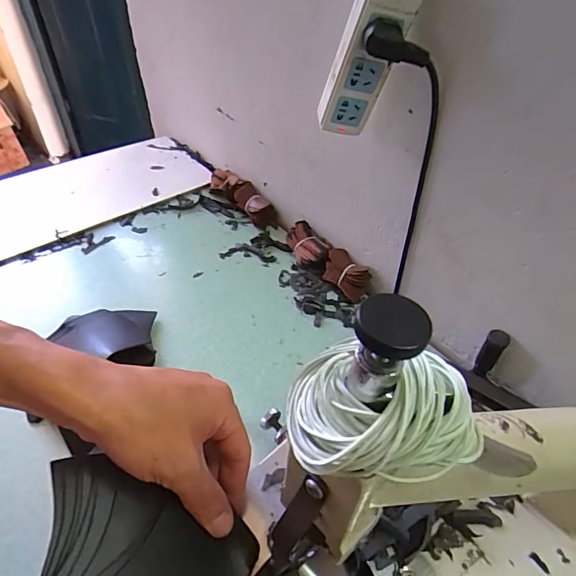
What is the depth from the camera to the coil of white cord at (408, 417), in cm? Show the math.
Edge pixels: (287, 437), (483, 437)
Real span parallel to the image plane ≈ 7.4 cm
Span in the image = 483 - 287 = 196 px
Focal length ≈ 440 px
Distance from the camera = focal length * real span / span in the image = 440 * 7.4 / 196 = 16.6 cm
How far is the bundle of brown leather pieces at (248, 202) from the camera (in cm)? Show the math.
Edge pixels: (212, 171), (278, 224)
Real span parallel to the image plane ≈ 15.3 cm
Span in the image = sqrt((278 - 212)^2 + (224 - 171)^2) = 85 px
Distance from the camera = focal length * real span / span in the image = 440 * 15.3 / 85 = 79.2 cm
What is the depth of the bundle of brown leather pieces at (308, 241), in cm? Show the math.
Edge pixels: (288, 230), (325, 264)
Real span parallel to the image plane ≈ 8.2 cm
Span in the image = sqrt((325 - 288)^2 + (264 - 230)^2) = 50 px
Distance from the camera = focal length * real span / span in the image = 440 * 8.2 / 50 = 72.2 cm
